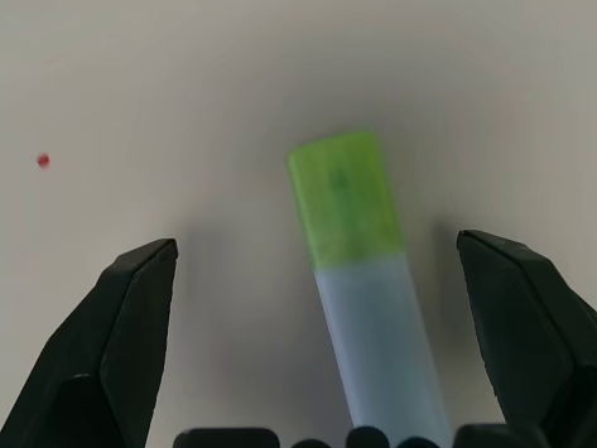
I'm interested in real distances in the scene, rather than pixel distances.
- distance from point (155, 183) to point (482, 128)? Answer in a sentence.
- From point (155, 183) to point (482, 128) it is 0.095 m.
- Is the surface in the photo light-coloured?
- Yes, it is.
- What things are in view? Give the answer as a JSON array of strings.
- ["stick-shaped object with a green end and a whitish body", "small red dot", "black gripper fingers", "pale surface"]
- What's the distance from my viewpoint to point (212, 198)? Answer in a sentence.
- The camera sees point (212, 198) at a depth of 0.146 m.
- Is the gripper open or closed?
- Open
